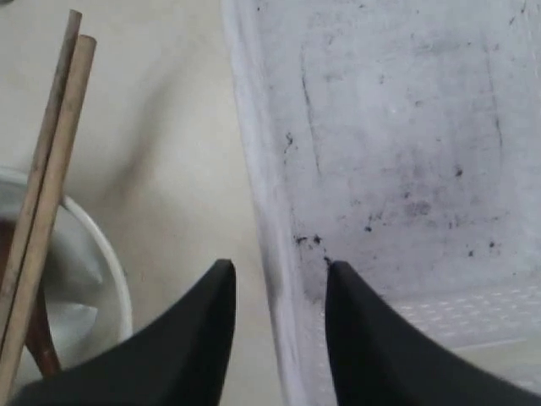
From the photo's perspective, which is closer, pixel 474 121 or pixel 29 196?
pixel 29 196

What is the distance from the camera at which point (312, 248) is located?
8.61 inches

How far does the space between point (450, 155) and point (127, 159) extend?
0.551 ft

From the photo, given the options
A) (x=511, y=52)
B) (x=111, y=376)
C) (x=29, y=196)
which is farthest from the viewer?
(x=511, y=52)

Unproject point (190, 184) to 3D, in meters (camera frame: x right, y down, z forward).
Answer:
(-0.042, -0.001, 0.220)

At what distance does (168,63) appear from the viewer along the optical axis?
0.22 meters

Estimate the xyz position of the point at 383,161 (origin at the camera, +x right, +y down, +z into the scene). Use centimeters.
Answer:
(5.9, -1.3, 21.5)

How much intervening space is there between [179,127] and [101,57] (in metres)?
0.06

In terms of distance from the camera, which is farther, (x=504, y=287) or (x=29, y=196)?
(x=504, y=287)

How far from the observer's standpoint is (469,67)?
0.21 meters

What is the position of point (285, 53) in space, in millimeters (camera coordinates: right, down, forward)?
(8, -69, 216)

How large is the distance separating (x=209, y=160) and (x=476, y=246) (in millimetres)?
145

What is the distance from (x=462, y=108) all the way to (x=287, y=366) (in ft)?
0.53

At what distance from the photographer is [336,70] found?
0.21 m

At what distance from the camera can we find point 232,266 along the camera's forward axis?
4.45 inches

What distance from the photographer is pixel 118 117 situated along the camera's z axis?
0.723ft

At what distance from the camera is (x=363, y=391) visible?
0.08 meters

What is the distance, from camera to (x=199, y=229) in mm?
220

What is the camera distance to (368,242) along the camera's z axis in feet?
0.71

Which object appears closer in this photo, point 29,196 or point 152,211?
point 29,196

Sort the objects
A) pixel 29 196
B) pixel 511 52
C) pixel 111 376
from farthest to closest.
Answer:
pixel 511 52 → pixel 29 196 → pixel 111 376

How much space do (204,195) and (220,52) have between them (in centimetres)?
7.5

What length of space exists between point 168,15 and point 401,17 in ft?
0.39
